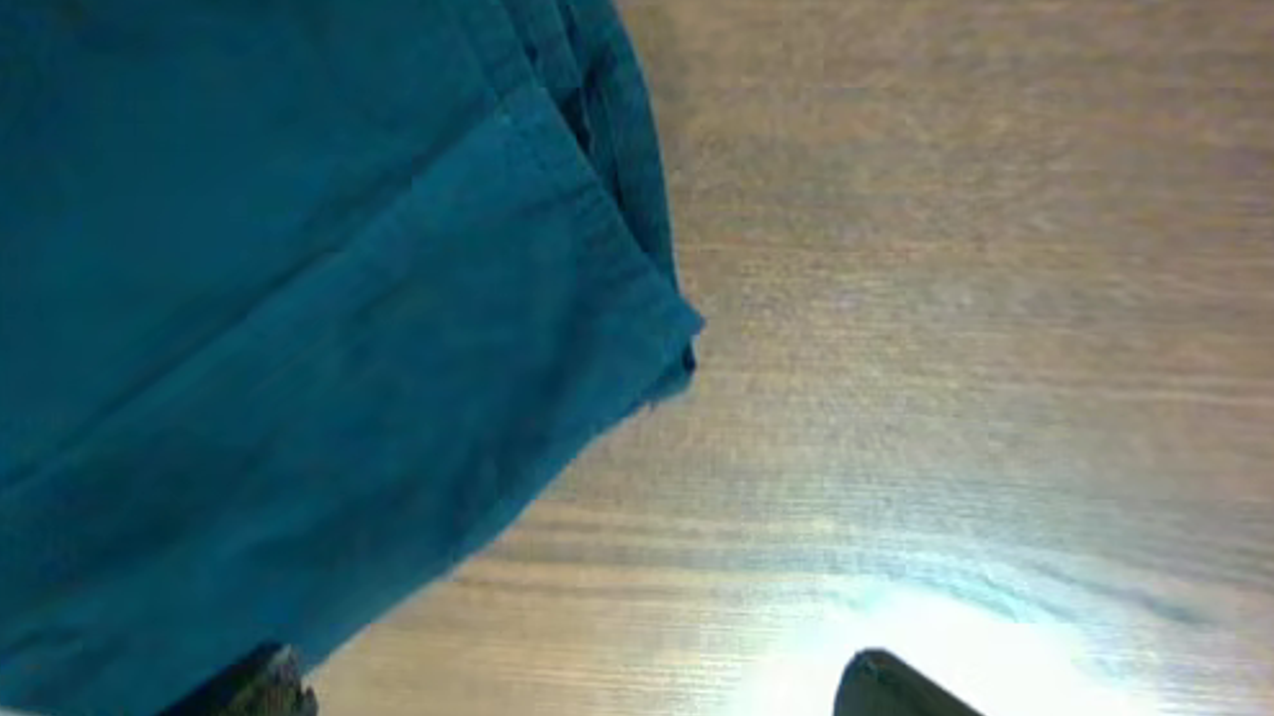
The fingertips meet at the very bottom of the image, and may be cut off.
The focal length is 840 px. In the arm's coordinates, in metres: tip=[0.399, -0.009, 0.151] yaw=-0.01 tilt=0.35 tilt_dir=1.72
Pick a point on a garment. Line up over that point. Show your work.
Garment: at (220, 305)
Going straight down, the gripper lands at: (600, 456)
Error right in the picture ≈ -0.115 m
Error up in the picture ≈ 0.044 m
Picture right, in the arm's axes = (cos(yaw), sin(yaw)) = (cos(-0.01), sin(-0.01)) = (1.000, -0.010)
Picture up, in the arm's axes = (-sin(yaw), cos(yaw)) = (0.010, 1.000)
Move = error right × picture right + error up × picture up = -0.115 × (1.000, -0.010) + 0.044 × (0.010, 1.000) = (-0.115, 0.045) m
Target = tip + move = (0.399, -0.009) + (-0.115, 0.045) = (0.284, 0.036) m
Length of the move = √((-0.115)² + 0.045²) = 0.123 m
Lined up before the move (within 0.02 m)? 0.123 ≥ 0.02, so no
